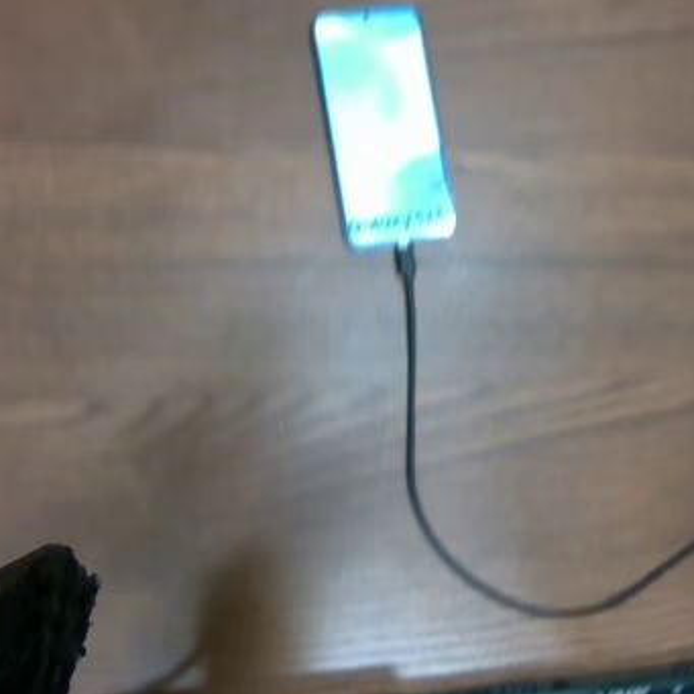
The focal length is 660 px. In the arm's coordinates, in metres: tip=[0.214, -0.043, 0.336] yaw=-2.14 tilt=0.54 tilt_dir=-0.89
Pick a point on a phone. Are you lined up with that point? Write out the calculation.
Phone: at (369, 41)
Where the gripper would land: (308, 427)
Offset right in the picture ≈ 0.035 m
Offset up in the picture ≈ 0.260 m
Picture right, in the arm's axes = (cos(yaw), sin(yaw)) = (cos(-2.14), sin(-2.14)) = (-0.539, -0.842)
Picture up, in the arm's axes = (-sin(yaw), cos(yaw)) = (0.842, -0.539)
Move = offset right · picture right + offset up · picture up = 0.035 · (-0.539, -0.842) + 0.260 · (0.842, -0.539) = (0.200, -0.170) m
Goal = tip + move = (0.214, -0.043) + (0.200, -0.170) = (0.414, -0.213) m
Distance to move = √(0.200² + (-0.170)²) = 0.262 m
Lined up (within 0.02 m)? 0.262 ≥ 0.02, so no
